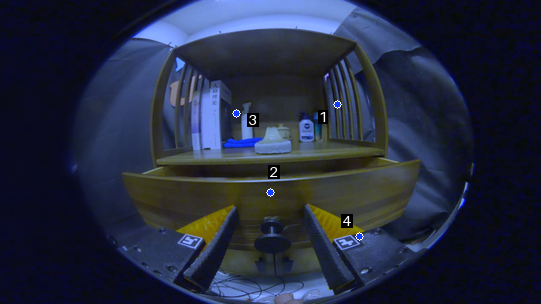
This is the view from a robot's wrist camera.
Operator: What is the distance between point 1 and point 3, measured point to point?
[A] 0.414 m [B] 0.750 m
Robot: A
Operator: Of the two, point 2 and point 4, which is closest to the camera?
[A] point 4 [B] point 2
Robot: A
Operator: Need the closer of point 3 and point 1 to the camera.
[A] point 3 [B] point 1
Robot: B
